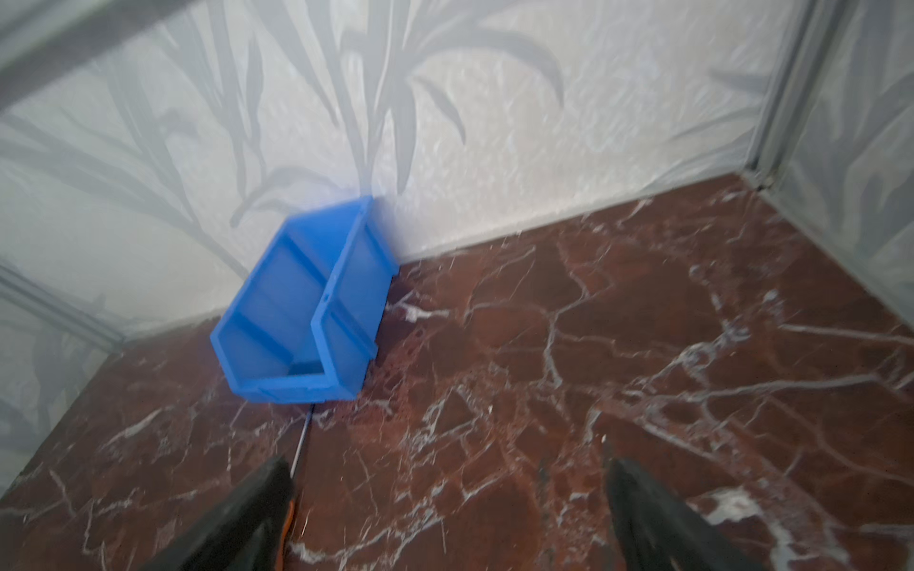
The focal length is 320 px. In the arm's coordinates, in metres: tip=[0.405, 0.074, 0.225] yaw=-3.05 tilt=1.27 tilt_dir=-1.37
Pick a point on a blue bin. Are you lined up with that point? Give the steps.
Blue bin: at (296, 329)
Going straight down, the gripper lands at: (541, 564)
Offset right in the image ~ -0.292 m
Offset up in the image ~ 0.258 m
Image right, in the arm's axes = (cos(yaw), sin(yaw)) = (cos(-3.05), sin(-3.05)) = (-0.996, -0.091)
Image up, in the arm's axes = (-sin(yaw), cos(yaw)) = (0.091, -0.996)
Move = offset right * image right + offset up * image up = -0.292 * (-0.996, -0.091) + 0.258 * (0.091, -0.996) = (0.314, -0.230) m
Target = tip + move = (0.405, 0.074) + (0.314, -0.230) = (0.719, -0.156) m
Distance to move = sqrt(0.314**2 + (-0.230)**2) = 0.389 m
Lined up (within 0.02 m)? 0.389 >= 0.02, so no
